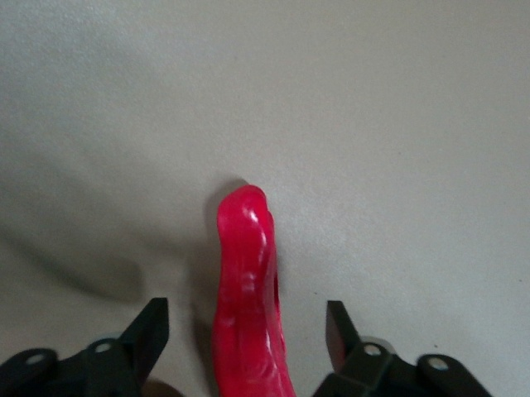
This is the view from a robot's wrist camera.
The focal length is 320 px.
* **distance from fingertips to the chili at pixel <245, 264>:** 3.9 cm
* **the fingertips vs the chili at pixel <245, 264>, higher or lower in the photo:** lower
